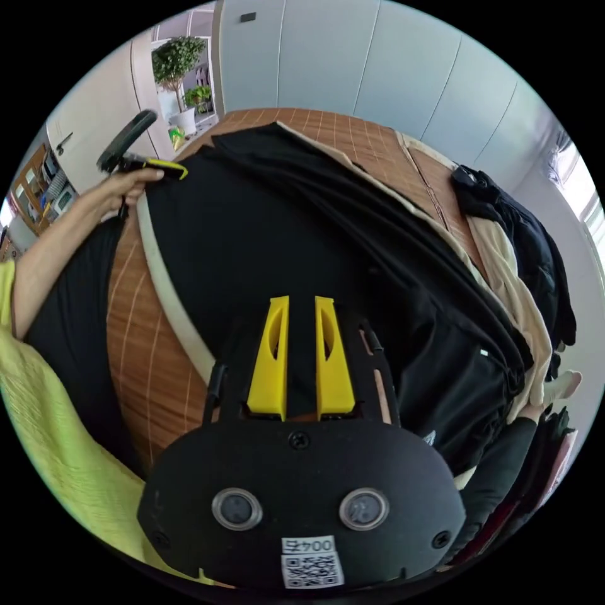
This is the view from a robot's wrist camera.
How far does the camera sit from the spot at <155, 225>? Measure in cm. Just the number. 22.0
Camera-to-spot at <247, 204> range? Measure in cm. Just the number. 24.6
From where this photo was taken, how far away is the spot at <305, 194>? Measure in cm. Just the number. 25.2
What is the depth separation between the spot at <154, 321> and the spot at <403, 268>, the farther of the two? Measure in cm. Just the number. 4.4
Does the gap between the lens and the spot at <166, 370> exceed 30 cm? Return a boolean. false
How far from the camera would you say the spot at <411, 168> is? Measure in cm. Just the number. 38.3
